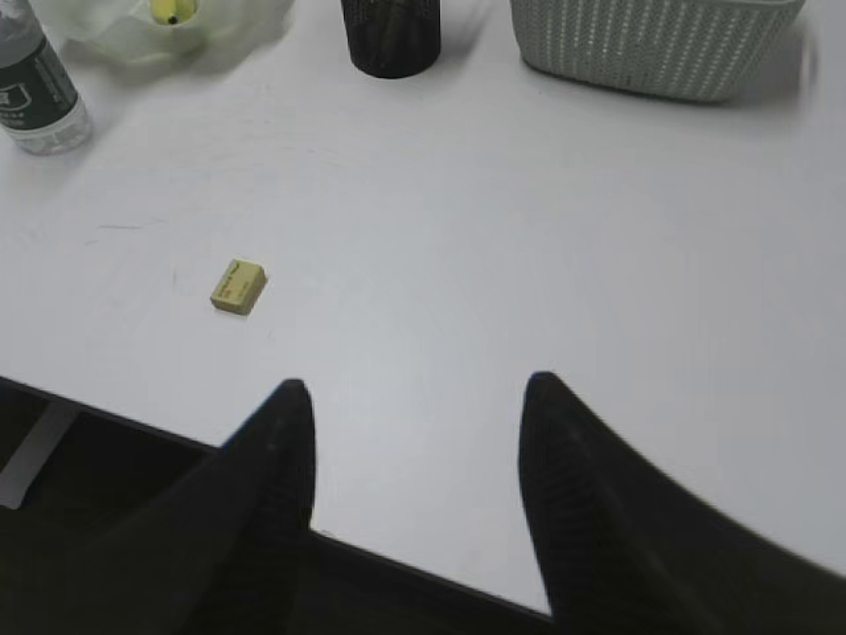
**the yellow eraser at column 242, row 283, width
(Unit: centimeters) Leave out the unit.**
2.4

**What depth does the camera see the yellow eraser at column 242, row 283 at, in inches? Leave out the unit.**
15.5

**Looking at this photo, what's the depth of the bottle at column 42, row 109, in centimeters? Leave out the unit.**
45.0

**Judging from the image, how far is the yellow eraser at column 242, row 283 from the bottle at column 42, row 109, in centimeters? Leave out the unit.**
20.3

